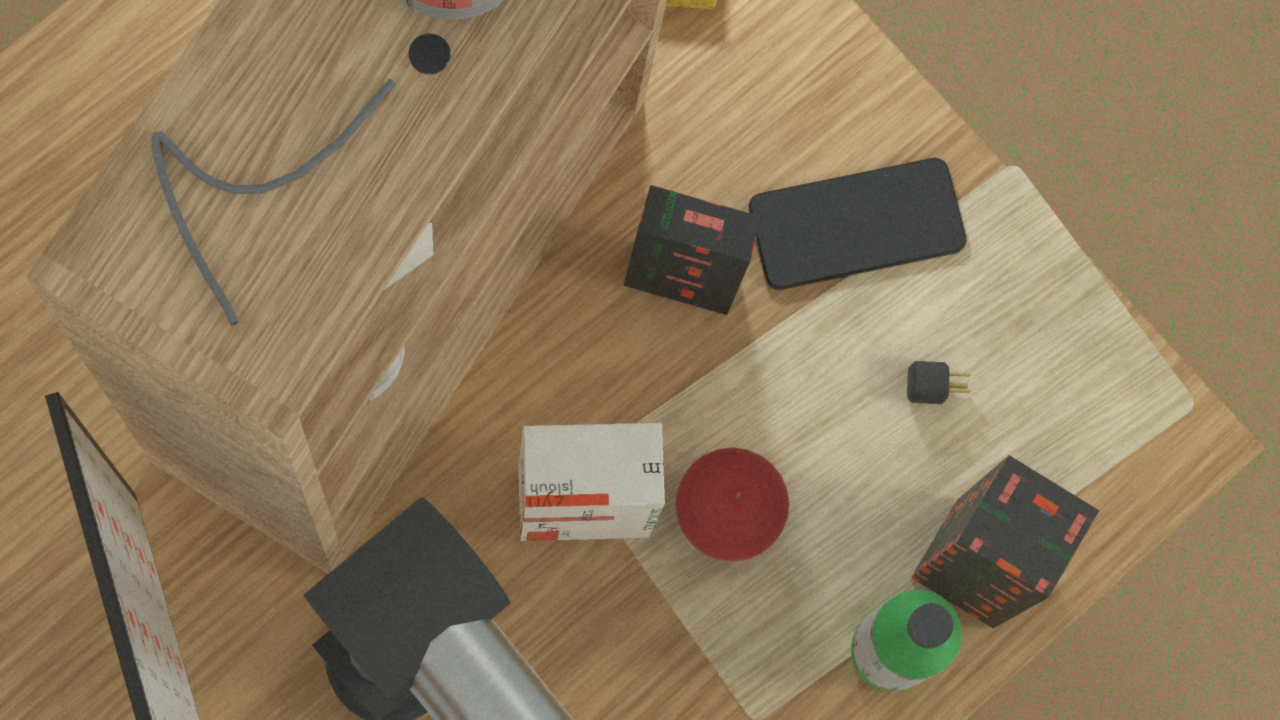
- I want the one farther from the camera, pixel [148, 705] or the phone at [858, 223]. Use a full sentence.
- In this photo, of pixel [148, 705] and the phone at [858, 223], the more distant one is the phone at [858, 223].
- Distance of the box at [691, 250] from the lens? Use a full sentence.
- From the viewpoint of this photo, the box at [691, 250] is 6 ft away.
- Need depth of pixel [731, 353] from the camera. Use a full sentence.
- From the viewpoint of this photo, pixel [731, 353] is 7 ft away.
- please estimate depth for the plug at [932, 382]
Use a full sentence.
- From the lens, the plug at [932, 382] is about 7 ft away.
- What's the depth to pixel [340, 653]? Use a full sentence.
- In camera coordinates, pixel [340, 653] has a depth of 6 ft.
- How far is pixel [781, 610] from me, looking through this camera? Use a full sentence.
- From the lens, pixel [781, 610] is about 7 ft away.
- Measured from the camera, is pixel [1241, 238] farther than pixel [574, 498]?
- yes
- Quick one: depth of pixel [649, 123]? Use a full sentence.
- The depth of pixel [649, 123] is 7 ft.
